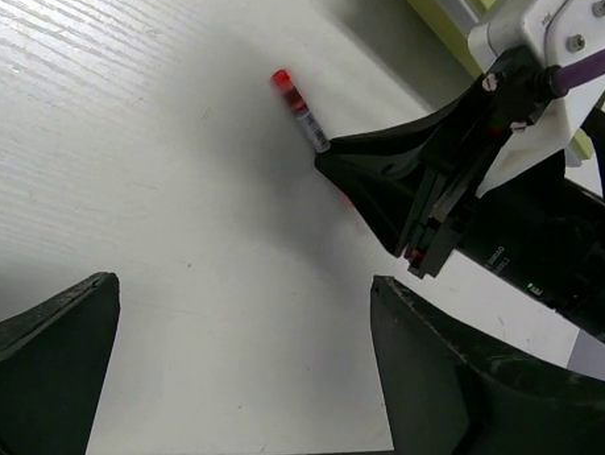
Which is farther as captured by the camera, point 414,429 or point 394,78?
point 394,78

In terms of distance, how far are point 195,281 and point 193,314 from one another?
0.79 inches

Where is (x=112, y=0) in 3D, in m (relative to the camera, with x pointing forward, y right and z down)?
(0.229, -0.087, -0.104)

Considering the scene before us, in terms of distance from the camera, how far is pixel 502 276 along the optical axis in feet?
0.848

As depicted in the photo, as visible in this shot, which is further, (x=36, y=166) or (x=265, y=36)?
(x=265, y=36)

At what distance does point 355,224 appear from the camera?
0.373 meters

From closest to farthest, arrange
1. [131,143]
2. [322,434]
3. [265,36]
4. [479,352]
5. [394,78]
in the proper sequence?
[479,352] → [131,143] → [265,36] → [394,78] → [322,434]

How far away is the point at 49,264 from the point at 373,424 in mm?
317

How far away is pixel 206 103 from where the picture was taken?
273mm

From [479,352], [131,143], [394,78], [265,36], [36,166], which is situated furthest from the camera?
[394,78]

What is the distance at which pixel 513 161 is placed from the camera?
0.692 ft

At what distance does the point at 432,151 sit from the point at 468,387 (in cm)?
15.9

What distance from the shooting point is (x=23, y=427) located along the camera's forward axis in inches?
3.47

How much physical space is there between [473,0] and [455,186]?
0.122m

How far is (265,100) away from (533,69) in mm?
157

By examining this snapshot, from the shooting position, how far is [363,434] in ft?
1.448

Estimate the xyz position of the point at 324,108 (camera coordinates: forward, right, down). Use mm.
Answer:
(330, 14, -75)

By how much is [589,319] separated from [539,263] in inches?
1.33

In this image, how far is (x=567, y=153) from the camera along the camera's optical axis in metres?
0.414

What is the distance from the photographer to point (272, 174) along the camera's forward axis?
31.3cm

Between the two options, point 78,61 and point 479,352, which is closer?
point 479,352

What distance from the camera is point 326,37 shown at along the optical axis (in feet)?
1.041

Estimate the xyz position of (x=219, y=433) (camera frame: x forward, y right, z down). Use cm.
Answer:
(33.2, -5.4, 13.3)
